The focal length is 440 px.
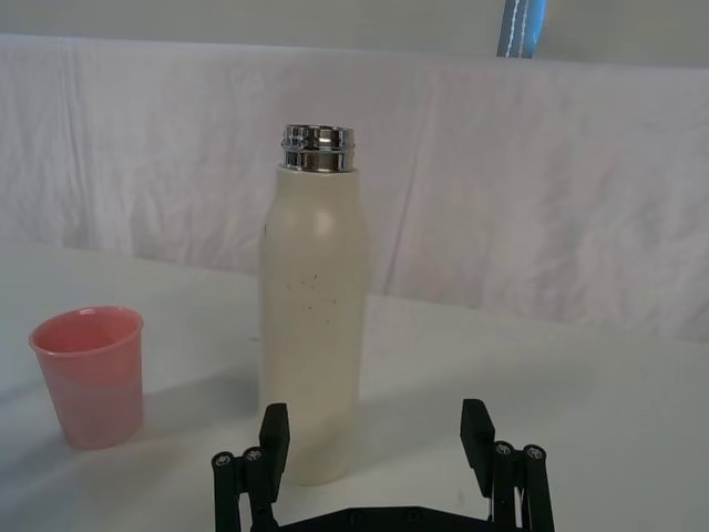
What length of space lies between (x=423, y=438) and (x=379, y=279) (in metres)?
0.329

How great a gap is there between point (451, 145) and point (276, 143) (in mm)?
244

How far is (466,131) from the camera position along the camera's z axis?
556 millimetres

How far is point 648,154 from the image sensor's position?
52.4cm

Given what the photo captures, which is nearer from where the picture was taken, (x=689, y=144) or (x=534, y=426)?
(x=534, y=426)

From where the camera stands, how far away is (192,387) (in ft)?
1.243

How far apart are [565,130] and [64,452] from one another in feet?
1.959

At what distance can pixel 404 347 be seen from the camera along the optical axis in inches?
18.39

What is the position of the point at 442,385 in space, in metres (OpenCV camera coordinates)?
(0.079, 0.105, 0.407)

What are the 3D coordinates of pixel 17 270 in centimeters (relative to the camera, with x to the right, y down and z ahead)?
(-46.7, -0.3, 59.2)

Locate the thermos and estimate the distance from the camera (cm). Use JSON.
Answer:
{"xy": [312, 321], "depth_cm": 24.6}

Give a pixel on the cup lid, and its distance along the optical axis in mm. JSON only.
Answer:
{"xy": [92, 376], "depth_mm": 280}

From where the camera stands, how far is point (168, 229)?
70.4 cm

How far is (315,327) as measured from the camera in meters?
0.248

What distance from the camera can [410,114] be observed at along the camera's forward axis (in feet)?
1.851

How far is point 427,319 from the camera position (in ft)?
1.737

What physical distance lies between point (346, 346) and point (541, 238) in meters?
0.414

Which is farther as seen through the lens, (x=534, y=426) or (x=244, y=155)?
(x=244, y=155)

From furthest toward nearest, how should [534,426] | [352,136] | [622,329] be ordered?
[622,329] → [534,426] → [352,136]
